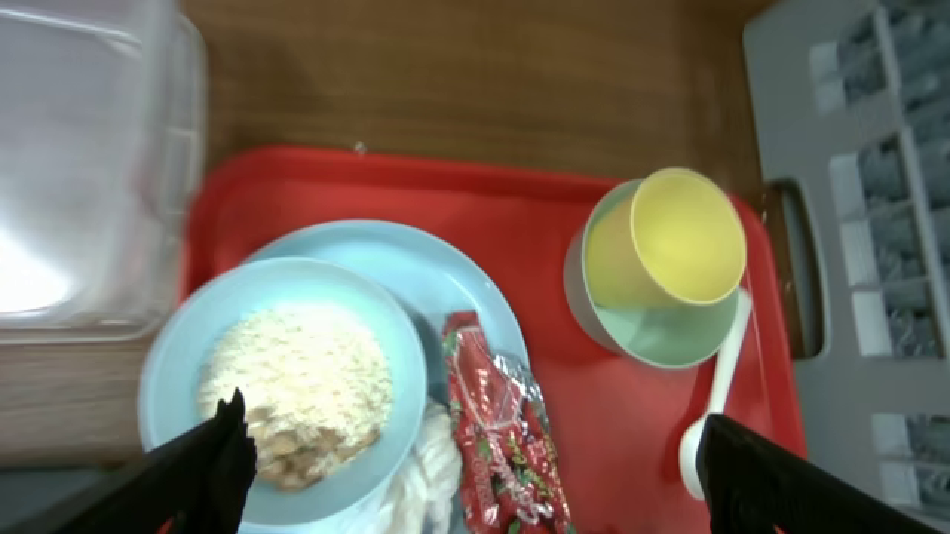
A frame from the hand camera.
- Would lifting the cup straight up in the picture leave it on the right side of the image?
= yes
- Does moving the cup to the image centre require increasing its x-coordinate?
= no
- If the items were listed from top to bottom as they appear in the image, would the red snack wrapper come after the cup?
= yes
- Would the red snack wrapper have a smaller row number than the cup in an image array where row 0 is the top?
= no
